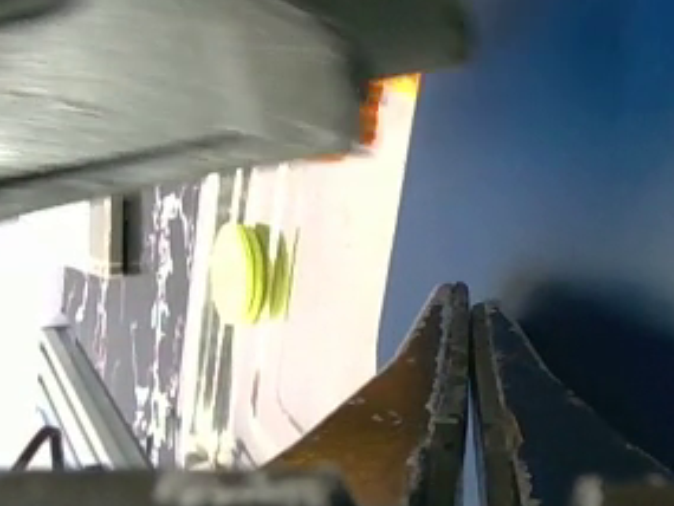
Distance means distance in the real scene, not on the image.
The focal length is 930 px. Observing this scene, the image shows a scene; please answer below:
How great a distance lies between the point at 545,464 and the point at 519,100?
0.08 m

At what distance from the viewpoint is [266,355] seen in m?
0.41

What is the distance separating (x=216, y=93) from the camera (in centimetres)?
10.6

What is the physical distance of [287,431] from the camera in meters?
0.39

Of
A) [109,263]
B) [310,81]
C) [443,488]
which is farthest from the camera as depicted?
[109,263]

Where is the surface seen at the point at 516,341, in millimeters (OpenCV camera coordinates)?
(23, 11, 117)

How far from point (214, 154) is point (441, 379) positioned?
0.04 meters

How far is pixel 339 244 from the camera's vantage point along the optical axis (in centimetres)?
34.5

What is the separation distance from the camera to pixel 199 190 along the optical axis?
1.567ft

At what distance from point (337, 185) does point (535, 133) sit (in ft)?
0.69

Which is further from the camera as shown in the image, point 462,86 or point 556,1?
point 462,86

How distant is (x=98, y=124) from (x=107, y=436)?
554 mm

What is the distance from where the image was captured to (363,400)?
0.329 feet

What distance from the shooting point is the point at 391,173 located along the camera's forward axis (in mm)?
310

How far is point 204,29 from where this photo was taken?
10.3 cm

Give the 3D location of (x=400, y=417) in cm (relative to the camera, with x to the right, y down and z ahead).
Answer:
(0.7, 1.6, 9.4)

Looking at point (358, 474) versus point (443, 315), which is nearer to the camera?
point (358, 474)

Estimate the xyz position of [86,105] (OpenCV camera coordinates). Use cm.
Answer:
(-2.8, -1.7, 11.1)

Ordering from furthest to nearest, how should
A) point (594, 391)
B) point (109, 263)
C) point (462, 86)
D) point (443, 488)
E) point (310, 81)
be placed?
point (109, 263), point (462, 86), point (594, 391), point (310, 81), point (443, 488)

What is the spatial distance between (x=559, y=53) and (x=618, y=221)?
0.094 ft

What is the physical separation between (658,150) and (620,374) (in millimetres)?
31

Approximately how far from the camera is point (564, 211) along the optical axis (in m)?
0.13

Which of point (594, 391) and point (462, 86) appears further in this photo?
point (462, 86)
